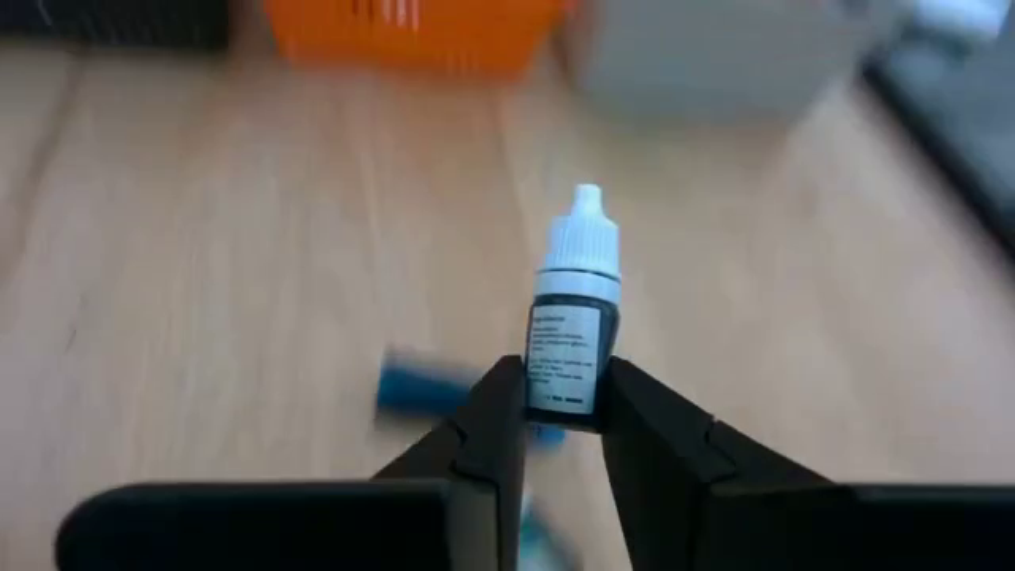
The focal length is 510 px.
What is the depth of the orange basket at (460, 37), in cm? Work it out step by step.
Real size ≈ 12.9 cm
Edges: (278, 38), (544, 38)
Apparent size = 544 - 278 = 266 px
Depth = focal length * real size / apparent size = 510 * 12.9 / 266 = 24.7 cm
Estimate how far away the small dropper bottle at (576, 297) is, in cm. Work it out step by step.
Real size ≈ 4.8 cm
Edges: (559, 423), (593, 185)
Apparent size = sqrt((593 - 559)^2 + (423 - 185)^2) = 240 px
Depth = focal length * real size / apparent size = 510 * 4.8 / 240 = 10.2 cm
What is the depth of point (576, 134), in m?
0.278
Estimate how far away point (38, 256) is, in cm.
17.2
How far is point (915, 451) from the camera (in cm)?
21.9
